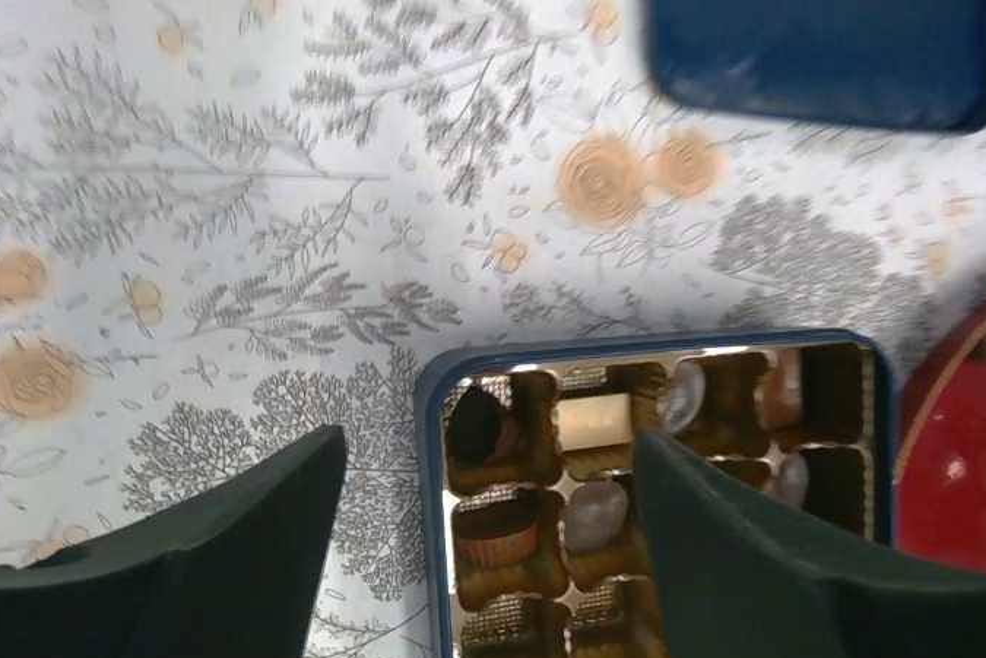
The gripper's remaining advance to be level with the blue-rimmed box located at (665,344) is 68 mm.
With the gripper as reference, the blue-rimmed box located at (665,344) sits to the right.
